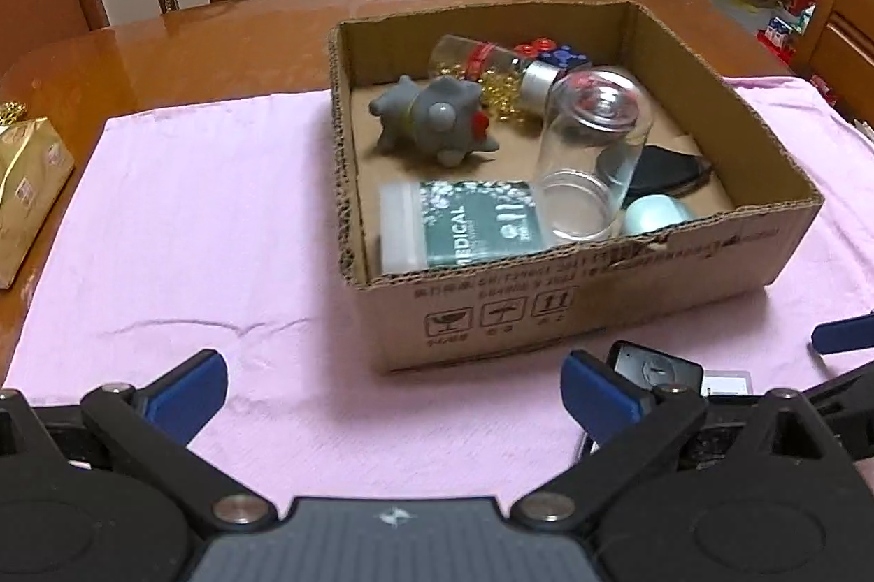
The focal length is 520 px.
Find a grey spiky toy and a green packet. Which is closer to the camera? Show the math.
Grey spiky toy: pixel (444, 120), depth ~ 28.9 cm
Green packet: pixel (433, 224), depth ~ 23.6 cm
Compare the depths: 23.6 < 28.9
Closer to the camera: green packet
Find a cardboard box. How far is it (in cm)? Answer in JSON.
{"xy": [755, 186], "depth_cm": 26.1}
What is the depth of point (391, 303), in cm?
20.0
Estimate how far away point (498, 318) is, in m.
0.222
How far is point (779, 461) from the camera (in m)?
0.058
